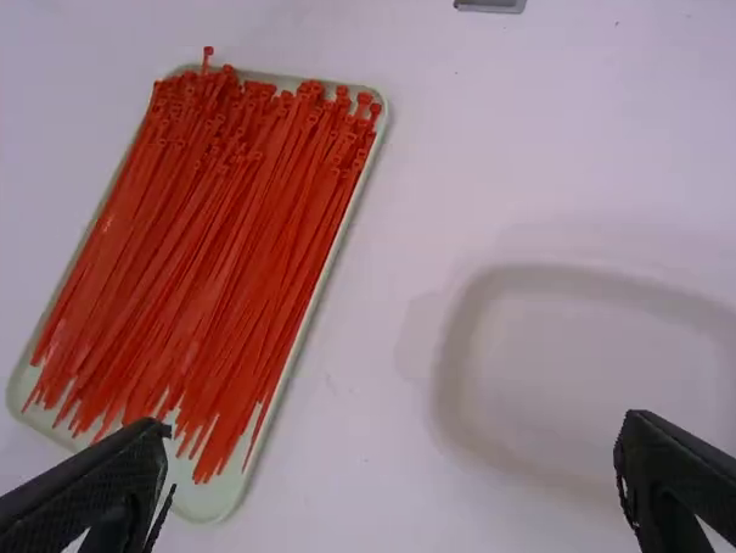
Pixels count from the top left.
left-right and up-down from the gripper's centerline to the tray at [225, 502]	12.3cm to the left / 23.5cm down
the white container at [596, 372] lateral offset from jaws	13.2cm to the right
axial distance tip to the white container at [596, 372]	17.7cm
